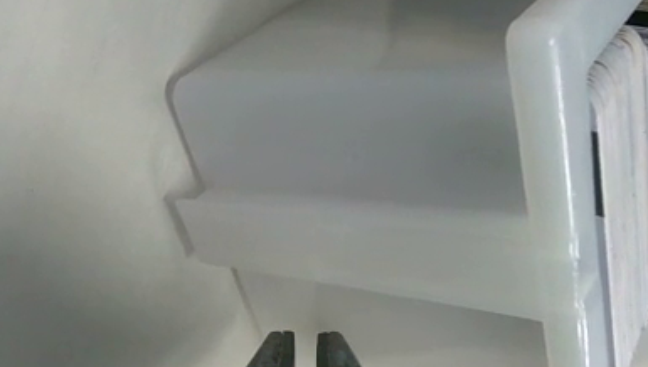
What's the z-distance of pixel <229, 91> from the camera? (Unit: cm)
It's roughly 13.1 centimetres from the lens.
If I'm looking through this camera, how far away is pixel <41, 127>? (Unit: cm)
The depth is 11.9 centimetres.
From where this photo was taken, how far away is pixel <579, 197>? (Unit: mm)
Roughly 98 millimetres from the viewpoint.
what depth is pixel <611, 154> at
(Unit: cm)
The depth is 10.4 centimetres.
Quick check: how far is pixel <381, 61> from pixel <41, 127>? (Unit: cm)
Somewhere around 5.6 centimetres.
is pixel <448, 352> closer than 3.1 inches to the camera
No
